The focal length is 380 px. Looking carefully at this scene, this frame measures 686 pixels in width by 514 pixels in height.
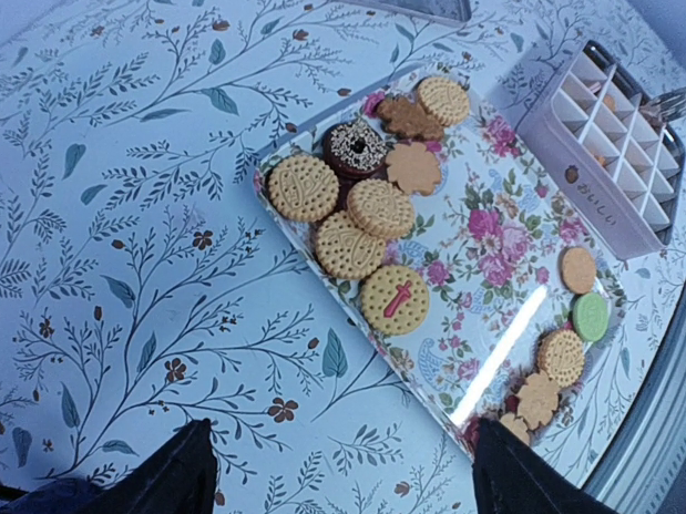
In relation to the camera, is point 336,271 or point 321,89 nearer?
point 336,271

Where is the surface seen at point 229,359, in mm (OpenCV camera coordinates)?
(-74, 67, 234)

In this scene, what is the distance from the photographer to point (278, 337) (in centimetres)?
24.3

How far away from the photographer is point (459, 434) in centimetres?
24.5

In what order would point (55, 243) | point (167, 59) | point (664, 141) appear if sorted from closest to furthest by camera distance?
1. point (55, 243)
2. point (167, 59)
3. point (664, 141)

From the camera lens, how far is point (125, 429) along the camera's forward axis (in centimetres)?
21.0

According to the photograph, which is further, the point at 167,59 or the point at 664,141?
the point at 664,141

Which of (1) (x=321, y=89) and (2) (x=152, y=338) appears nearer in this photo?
(2) (x=152, y=338)

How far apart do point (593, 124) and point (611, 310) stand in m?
0.174

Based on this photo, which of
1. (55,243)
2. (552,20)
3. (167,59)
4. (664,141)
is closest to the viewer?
(55,243)

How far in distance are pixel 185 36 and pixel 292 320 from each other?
0.867 ft

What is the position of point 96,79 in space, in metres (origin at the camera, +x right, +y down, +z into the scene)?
(-0.215, -0.154, 0.256)

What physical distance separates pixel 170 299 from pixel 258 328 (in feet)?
0.209

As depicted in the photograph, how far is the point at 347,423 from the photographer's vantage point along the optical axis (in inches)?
9.39

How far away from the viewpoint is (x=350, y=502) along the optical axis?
226 mm

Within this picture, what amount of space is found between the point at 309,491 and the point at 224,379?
0.318 ft

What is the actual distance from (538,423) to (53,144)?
1.464 feet

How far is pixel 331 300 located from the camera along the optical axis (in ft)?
0.834

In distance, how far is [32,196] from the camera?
227 mm

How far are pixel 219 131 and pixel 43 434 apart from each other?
0.267m

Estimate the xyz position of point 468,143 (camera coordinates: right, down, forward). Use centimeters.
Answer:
(10.6, -9.6, 29.9)

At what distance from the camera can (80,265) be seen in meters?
0.226

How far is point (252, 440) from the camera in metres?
0.225
